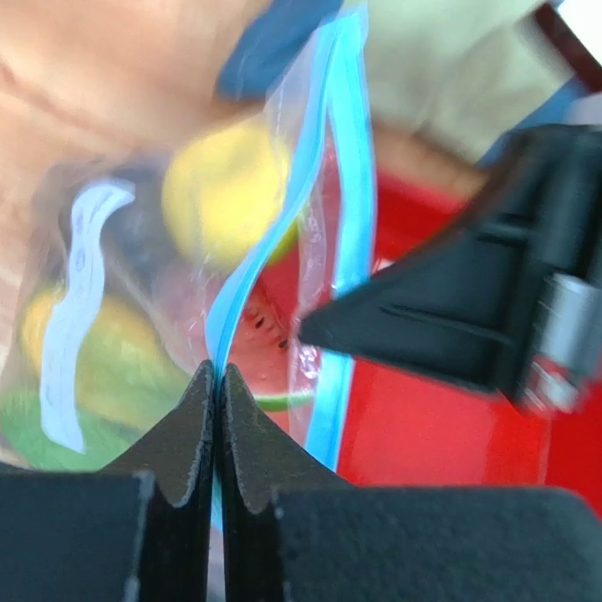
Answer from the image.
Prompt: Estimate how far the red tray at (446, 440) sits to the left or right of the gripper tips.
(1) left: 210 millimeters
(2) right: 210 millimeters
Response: 2

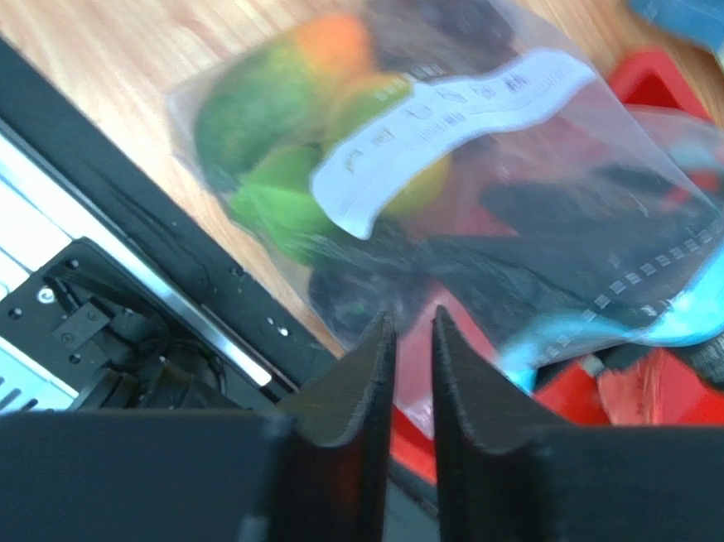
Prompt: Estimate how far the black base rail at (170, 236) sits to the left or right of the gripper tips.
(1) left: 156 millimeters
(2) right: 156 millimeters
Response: 1

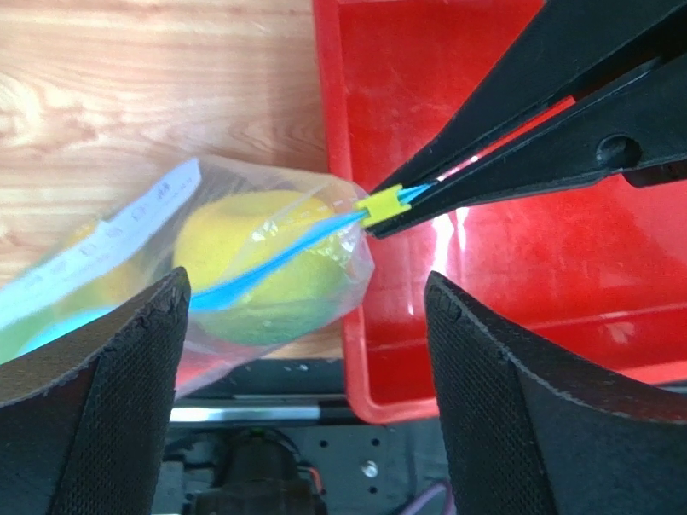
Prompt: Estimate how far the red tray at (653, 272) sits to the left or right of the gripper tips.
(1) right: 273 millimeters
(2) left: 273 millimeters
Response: 1

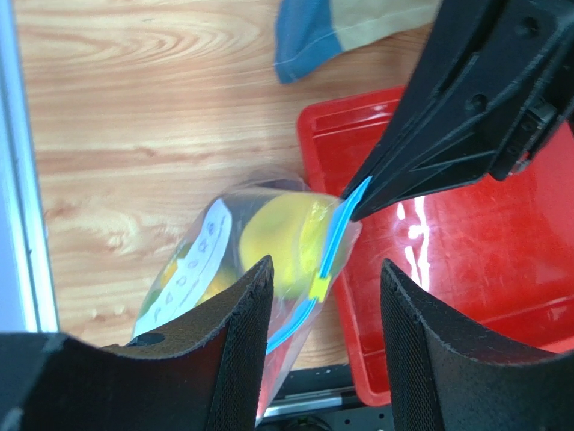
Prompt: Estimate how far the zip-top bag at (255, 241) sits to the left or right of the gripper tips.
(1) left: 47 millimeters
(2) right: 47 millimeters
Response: 1

